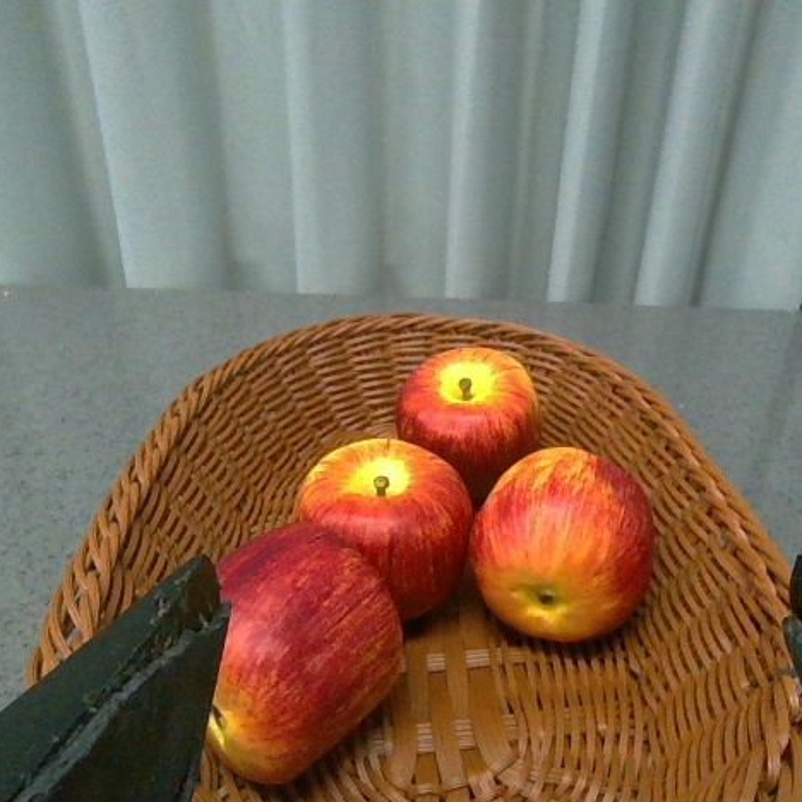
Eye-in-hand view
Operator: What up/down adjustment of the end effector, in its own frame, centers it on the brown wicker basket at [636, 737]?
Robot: 13.8 cm down
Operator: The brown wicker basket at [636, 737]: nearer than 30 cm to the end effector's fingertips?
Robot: yep
